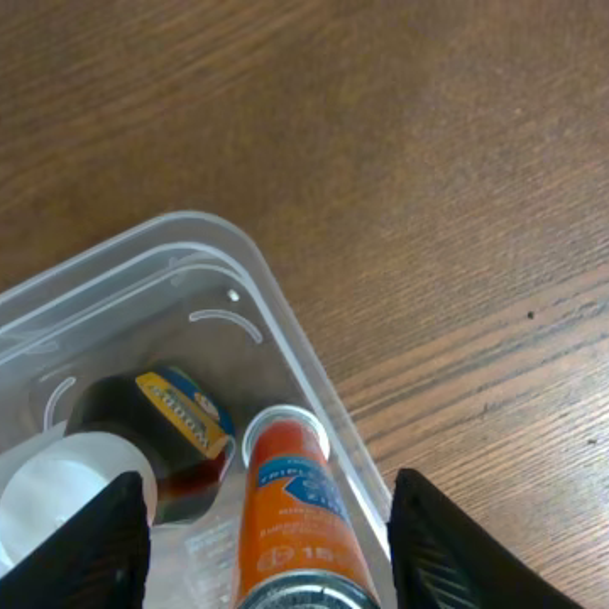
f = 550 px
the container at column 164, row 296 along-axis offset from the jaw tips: 0.136 m
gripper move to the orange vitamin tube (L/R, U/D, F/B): Right: 0.006 m, down: 0.010 m, back: 0.003 m
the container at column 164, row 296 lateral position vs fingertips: Left: 0.045 m
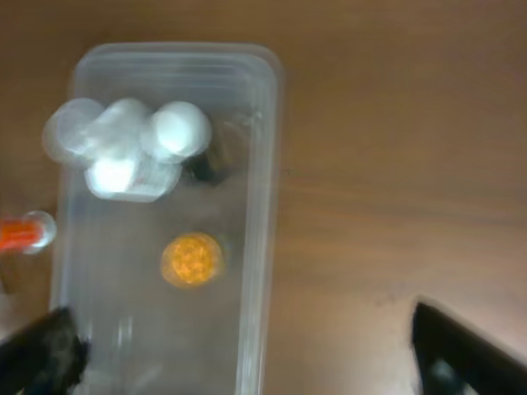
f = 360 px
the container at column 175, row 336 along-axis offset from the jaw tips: 0.170 m
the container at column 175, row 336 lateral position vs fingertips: Left: 0.051 m
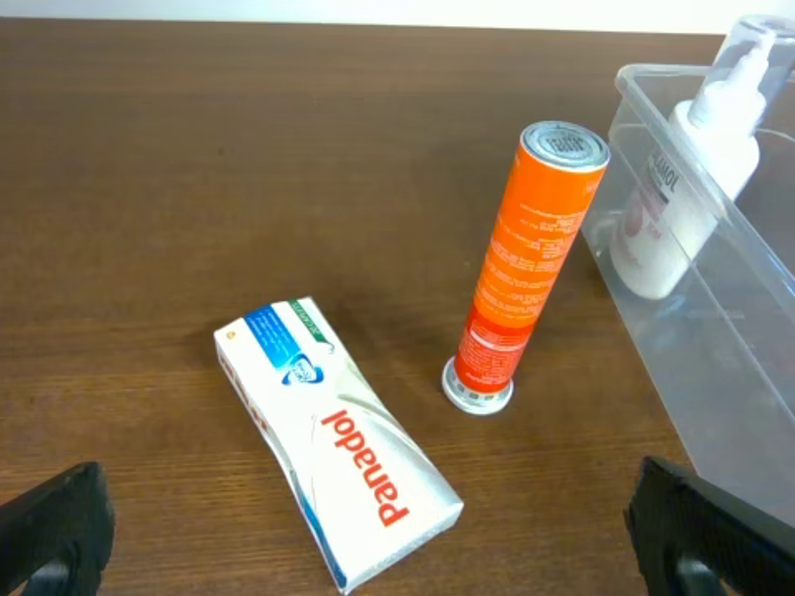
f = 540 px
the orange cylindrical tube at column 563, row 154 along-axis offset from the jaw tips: 0.092 m
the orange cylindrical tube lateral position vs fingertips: Right: 0.057 m
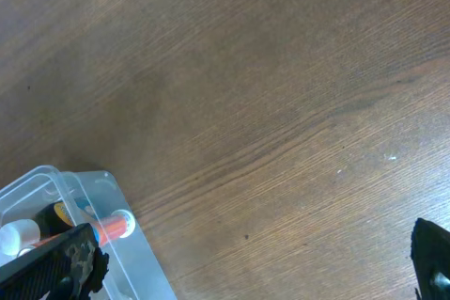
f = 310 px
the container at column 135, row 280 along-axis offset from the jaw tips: 0.157 m
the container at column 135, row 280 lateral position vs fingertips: Left: 0.116 m
